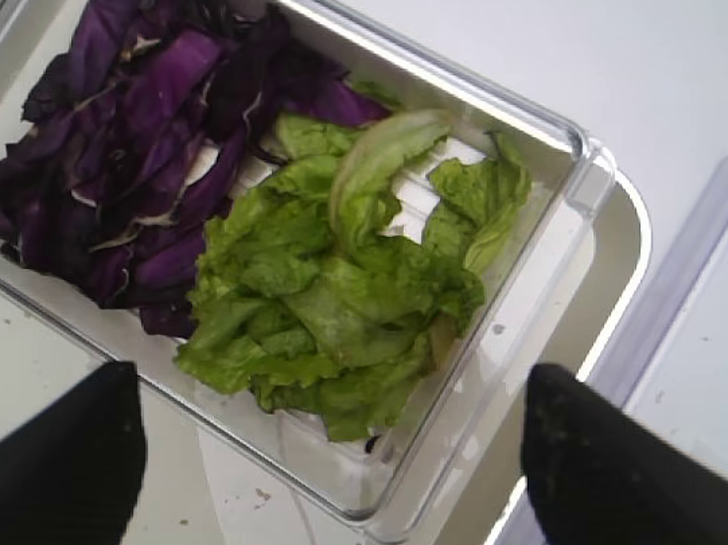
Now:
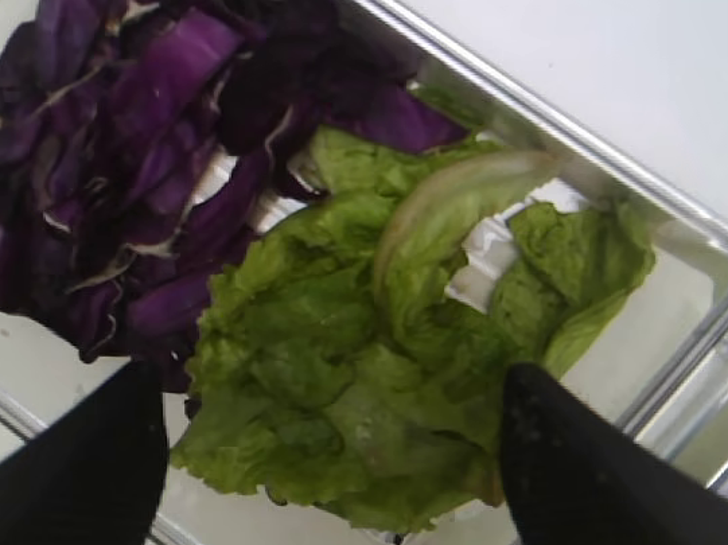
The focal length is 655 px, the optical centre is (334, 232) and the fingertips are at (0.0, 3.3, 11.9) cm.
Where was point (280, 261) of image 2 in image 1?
[258, 207]
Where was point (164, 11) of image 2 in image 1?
[163, 44]
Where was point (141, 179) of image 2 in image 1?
[147, 165]
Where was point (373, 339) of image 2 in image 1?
[333, 254]
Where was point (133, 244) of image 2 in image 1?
[141, 217]
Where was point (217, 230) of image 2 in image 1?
[207, 199]
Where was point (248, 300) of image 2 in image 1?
[235, 241]
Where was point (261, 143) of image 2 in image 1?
[240, 116]
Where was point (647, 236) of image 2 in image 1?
[522, 160]
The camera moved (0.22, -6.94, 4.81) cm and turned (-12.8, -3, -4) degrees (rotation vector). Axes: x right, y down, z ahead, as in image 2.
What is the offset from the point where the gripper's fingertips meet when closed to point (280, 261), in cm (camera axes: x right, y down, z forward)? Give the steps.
Same point in image 1: (258, 207)
Lens distortion: small
With the camera's turn undone = (258, 207) rotated by (12.8, 3, 4) degrees = (298, 53)
Parallax in y = 53 - 261 = -208 px
Pixels from centre = 53 - 232 = -179 px
Depth = (focal length * move down - pixels from centre * move ahead) / parallax = (655 * (-6.94) - (-179) * 4.81) / (-208) = (-4545.7 - (-860.99)) / (-208) = -3684.71 / (-208) = 17.7 cm
Right of the camera = (x - centre x) * depth / focal length = (280 - 334) * 17.7 / 655 = -1.5 cm
Down from the camera = (y - centre y) * depth / focal length = (261 - 232) * 17.7 / 655 = 0.8 cm
Offset = (right, down, depth) - fingertips = (-1.5, 0.8, 17.7) - (0.0, 3.3, 11.9) = (-1.5, -2.5, 5.8) cm
Between the fingers? no
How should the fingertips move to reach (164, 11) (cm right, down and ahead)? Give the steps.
Same point in image 1: (163, 44)
Lens distortion: small
With the camera's turn undone = (163, 44) rotated by (12.8, 3, 4) degrees = (204, -136)
Parallax in y = -136 - 11 = -147 px
Pixels from centre = -136 - 232 = -368 px
Depth = (focal length * move down - pixels from centre * move ahead) / parallax = (655 * (-6.94) - (-368) * 4.81) / (-147) = (-4545.7 - (-1770.08)) / (-147) = -2775.62 / (-147) = 18.9 cm
Right of the camera = (x - centre x) * depth / focal length = (164 - 334) * 18.9 / 655 = -4.9 cm
Down from the camera = (y - centre y) * depth / focal length = (11 - 232) * 18.9 / 655 = -6.4 cm
Offset = (right, down, depth) - fingertips = (-4.9, -6.4, 18.9) - (0.0, 3.3, 11.9) = (-4.9, -9.7, 7.0) cm
Between the fingers? no
